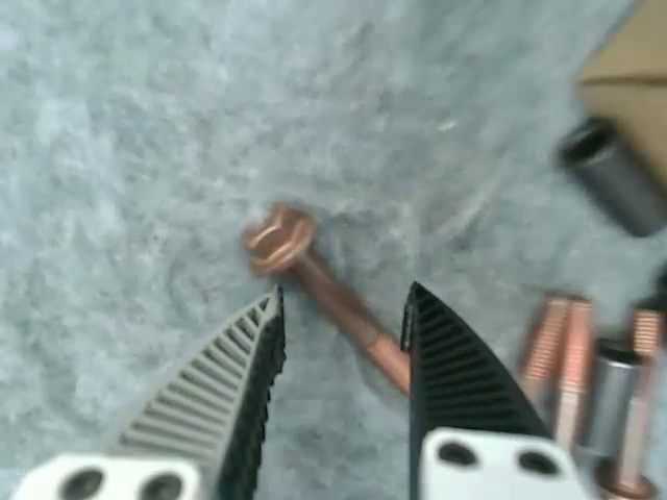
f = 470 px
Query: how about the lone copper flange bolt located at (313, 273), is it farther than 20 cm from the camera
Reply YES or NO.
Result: NO
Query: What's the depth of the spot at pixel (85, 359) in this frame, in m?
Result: about 0.132 m
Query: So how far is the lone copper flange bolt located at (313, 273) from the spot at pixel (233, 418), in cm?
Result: about 5.0 cm
